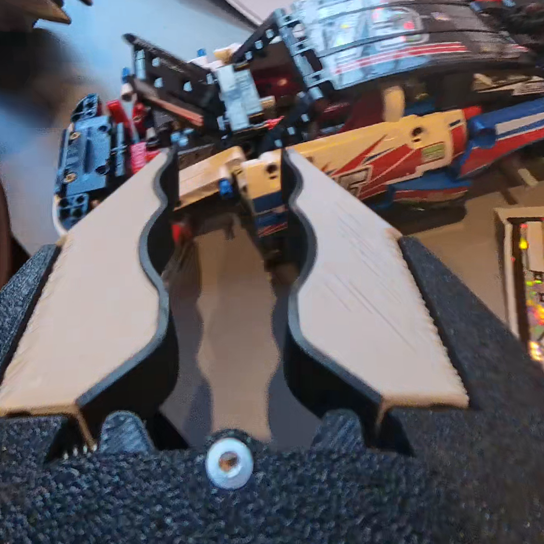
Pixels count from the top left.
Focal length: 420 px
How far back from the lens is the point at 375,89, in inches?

6.7in

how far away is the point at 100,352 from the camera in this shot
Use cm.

7.0cm

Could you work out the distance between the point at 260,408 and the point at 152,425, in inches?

1.8in

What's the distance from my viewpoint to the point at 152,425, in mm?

185mm

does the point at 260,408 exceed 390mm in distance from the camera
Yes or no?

no

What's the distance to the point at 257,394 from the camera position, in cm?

18.3cm

